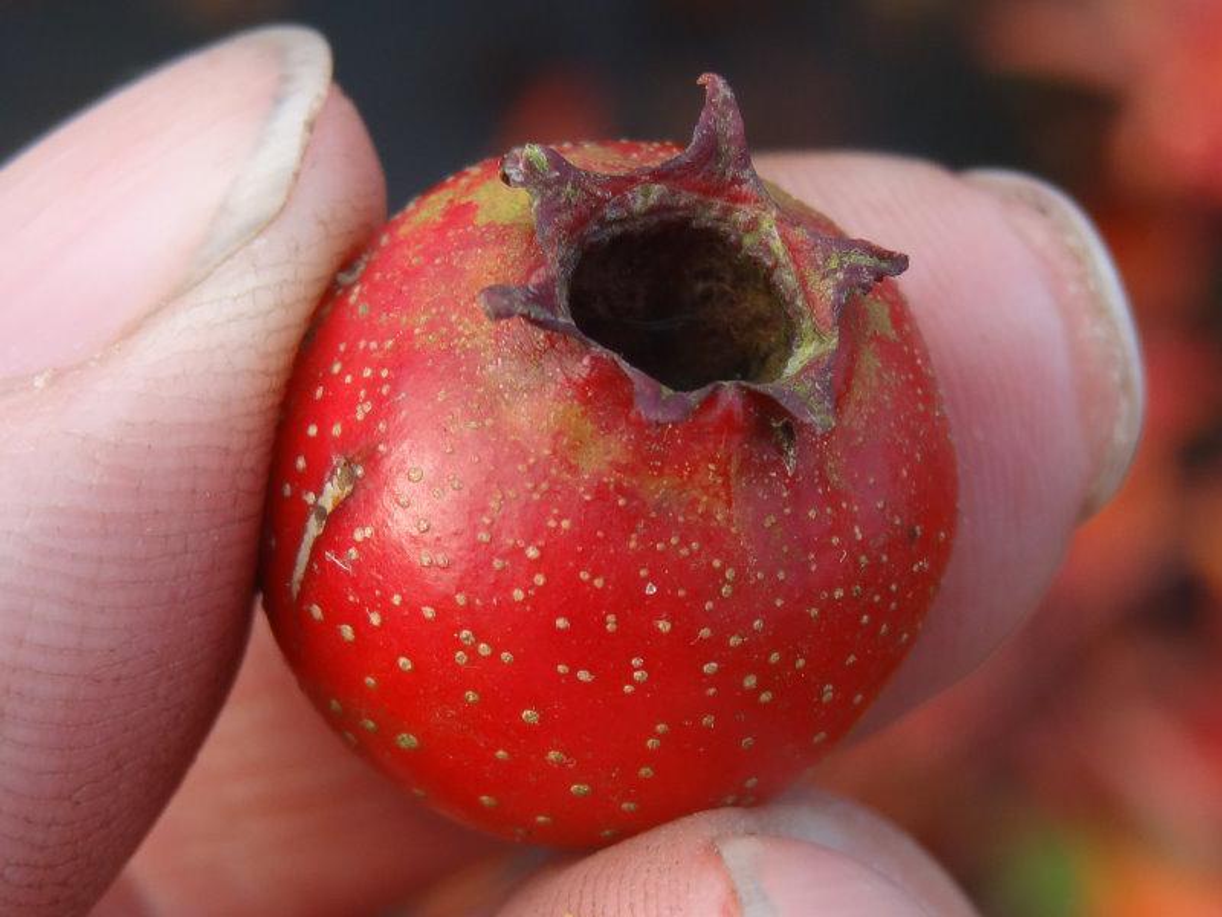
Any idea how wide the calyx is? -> About 0.010 m.
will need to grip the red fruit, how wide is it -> About 0.020 m.
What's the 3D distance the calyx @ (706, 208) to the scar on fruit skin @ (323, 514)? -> About 0.014 m.
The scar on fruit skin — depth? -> About 0.063 m.
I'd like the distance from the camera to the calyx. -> About 0.062 m.
